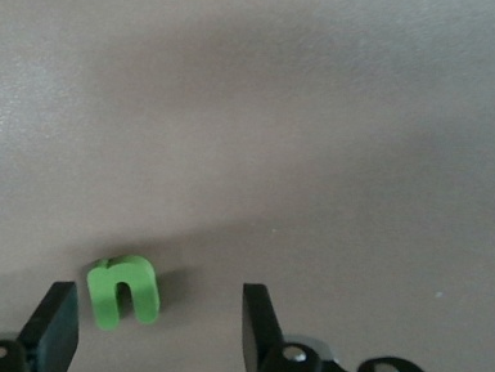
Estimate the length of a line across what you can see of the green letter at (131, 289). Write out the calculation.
Physical span: about 2.4 cm
Endpoints: (91, 296), (157, 286)
Apparent span = sqrt((157 - 91)^2 + (296 - 286)^2) = 67 px
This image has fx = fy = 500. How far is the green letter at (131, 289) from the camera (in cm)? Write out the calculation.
Distance = focal length * physical span / apparent span = 500 * 2.4 / 67 = 17.9 cm
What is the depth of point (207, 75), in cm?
18.1
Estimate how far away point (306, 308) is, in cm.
19.2
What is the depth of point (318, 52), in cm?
18.2
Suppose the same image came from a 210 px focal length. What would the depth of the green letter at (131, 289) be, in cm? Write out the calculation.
Distance = focal length * physical span / apparent span = 210 * 2.4 / 67 = 7.5 cm
